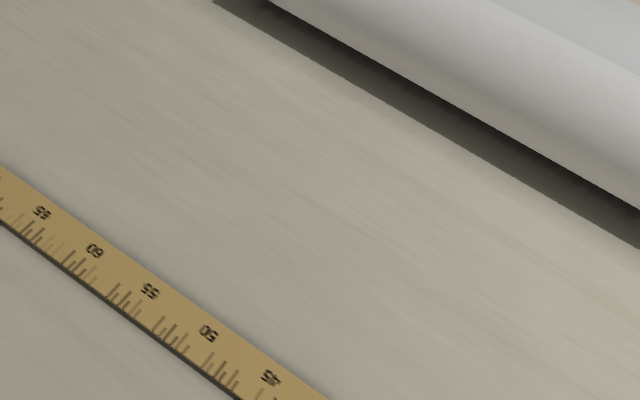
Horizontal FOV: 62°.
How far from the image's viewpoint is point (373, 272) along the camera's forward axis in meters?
0.384

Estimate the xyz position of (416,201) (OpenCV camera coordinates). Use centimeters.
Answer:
(7.6, 0.1, 41.8)

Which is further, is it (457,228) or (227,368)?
(457,228)

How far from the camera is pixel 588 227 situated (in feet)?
1.383

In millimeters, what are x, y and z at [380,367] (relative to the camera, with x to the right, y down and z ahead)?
(40, 111, 351)

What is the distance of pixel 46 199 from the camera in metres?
0.380

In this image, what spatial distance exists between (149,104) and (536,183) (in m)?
0.328

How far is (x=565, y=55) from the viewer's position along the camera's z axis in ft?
1.298

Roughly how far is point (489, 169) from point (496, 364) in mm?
161

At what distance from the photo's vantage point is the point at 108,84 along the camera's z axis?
0.446 metres

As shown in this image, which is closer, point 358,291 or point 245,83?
point 358,291

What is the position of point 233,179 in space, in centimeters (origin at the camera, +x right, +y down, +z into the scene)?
(-6.7, -1.6, 41.2)

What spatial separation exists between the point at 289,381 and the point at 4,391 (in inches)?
6.83

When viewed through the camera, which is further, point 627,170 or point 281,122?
point 281,122

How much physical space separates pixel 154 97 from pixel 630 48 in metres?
0.465

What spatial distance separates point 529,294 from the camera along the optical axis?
38.7cm

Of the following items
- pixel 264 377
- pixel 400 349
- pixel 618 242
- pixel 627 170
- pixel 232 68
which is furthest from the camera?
pixel 232 68

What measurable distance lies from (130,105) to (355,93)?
19.2 centimetres

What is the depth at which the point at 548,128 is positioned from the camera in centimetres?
40.2

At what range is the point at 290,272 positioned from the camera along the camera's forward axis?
0.378 metres

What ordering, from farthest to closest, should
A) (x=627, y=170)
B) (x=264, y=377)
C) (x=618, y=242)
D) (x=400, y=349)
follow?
1. (x=618, y=242)
2. (x=627, y=170)
3. (x=400, y=349)
4. (x=264, y=377)

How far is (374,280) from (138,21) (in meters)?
0.321

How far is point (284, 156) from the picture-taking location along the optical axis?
427 mm
